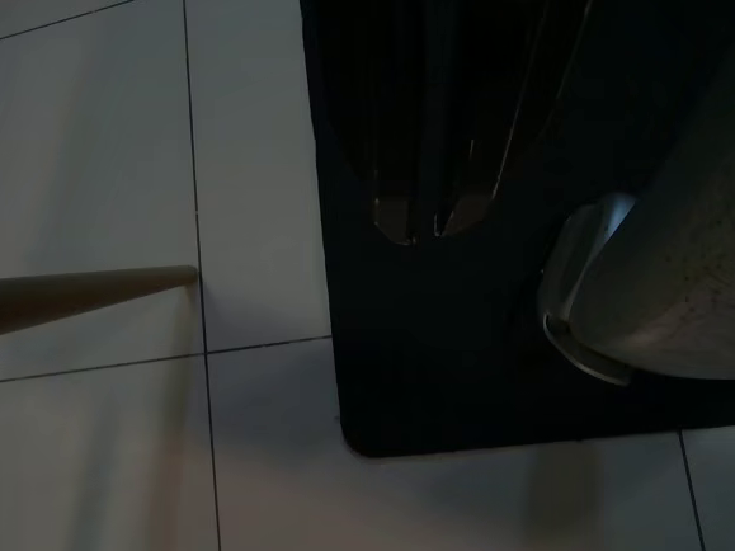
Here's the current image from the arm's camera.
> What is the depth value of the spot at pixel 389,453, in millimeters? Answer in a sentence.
From the lens, the spot at pixel 389,453 is about 570 millimeters away.
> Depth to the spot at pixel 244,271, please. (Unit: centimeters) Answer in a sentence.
Measured from the camera, the spot at pixel 244,271 is 64.3 centimeters away.
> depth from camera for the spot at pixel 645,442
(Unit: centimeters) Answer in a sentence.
Seen from the camera, the spot at pixel 645,442 lies at a depth of 51.7 centimeters.
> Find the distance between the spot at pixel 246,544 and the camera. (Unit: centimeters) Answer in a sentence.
Relative to the camera, the spot at pixel 246,544 sits at a depth of 59.3 centimeters.
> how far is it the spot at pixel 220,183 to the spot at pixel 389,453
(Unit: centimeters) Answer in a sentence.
The 3D distance between the spot at pixel 220,183 and the spot at pixel 389,453 comes to 40.5 centimeters.
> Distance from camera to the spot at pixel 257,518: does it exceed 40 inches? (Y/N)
N
